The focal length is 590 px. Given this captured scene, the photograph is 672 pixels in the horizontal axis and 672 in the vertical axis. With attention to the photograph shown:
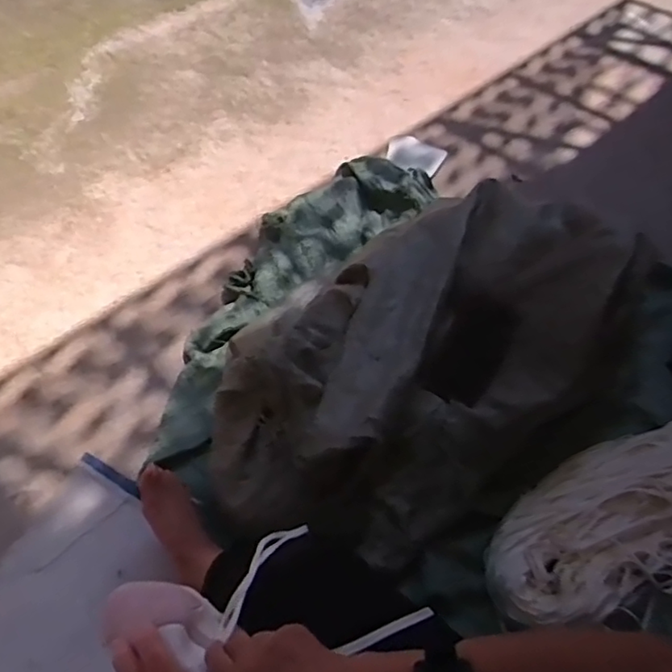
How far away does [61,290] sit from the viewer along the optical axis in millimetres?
1215

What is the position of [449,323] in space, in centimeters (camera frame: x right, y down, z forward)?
(17.7, -1.9, 91.8)

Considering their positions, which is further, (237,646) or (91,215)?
(91,215)

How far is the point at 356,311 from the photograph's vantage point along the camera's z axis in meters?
0.925

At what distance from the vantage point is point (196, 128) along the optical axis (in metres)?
1.590

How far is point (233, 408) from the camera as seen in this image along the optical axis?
855 millimetres

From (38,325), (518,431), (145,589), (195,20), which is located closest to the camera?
(145,589)

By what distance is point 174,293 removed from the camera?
1.209 metres

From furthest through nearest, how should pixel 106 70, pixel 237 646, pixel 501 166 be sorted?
pixel 106 70, pixel 501 166, pixel 237 646

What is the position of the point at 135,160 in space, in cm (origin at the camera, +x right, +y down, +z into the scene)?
(-50.5, -44.3, 149.0)

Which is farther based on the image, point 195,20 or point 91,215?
point 195,20

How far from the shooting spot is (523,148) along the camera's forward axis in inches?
60.64

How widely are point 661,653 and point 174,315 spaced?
3.309 feet

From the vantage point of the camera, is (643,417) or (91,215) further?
(91,215)

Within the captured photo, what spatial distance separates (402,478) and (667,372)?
0.598 meters

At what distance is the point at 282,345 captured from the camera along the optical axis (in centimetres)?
85.6

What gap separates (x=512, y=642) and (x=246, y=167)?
4.388 ft

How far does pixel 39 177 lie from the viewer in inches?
56.50

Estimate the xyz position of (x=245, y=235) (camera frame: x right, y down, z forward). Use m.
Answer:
(-0.201, -0.225, 1.316)

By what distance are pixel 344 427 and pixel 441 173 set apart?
0.946 m

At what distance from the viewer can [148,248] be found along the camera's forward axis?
129.9cm

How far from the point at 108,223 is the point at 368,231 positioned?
590 millimetres

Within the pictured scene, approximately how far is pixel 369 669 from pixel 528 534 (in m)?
0.544
